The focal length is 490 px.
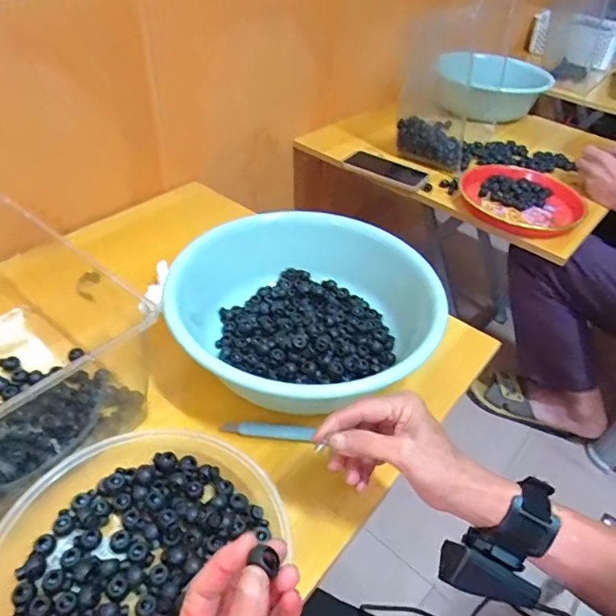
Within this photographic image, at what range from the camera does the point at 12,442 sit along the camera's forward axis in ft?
1.491

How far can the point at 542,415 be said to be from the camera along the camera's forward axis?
1.093m

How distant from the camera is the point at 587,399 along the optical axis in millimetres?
1007

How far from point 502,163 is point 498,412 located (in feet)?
1.849

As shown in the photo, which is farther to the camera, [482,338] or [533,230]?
[533,230]

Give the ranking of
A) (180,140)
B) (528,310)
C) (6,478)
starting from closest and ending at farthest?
1. (6,478)
2. (180,140)
3. (528,310)

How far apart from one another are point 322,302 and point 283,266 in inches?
3.29

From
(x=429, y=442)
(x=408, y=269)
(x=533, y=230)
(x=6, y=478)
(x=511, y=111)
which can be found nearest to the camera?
(x=429, y=442)

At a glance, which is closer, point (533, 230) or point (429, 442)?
point (429, 442)

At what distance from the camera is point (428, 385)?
0.660m

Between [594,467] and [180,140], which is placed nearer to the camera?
[180,140]

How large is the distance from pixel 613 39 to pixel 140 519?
1.696m

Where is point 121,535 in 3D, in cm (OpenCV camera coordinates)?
(-15.6, 19.0, 40.8)

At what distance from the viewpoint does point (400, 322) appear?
24.06 inches

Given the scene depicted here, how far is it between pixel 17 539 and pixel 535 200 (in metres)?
0.902

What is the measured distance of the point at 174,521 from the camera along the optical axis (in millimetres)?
418

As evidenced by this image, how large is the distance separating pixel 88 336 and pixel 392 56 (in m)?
0.921

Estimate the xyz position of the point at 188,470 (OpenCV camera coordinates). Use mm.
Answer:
(-109, 148, 444)

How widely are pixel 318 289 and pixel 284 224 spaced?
0.310ft

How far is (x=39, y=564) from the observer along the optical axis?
1.266 ft

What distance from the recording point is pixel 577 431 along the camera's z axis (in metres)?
1.060

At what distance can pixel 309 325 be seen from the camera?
1.900 feet

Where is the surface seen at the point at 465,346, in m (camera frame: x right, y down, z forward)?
(0.206, 0.050, 0.640)
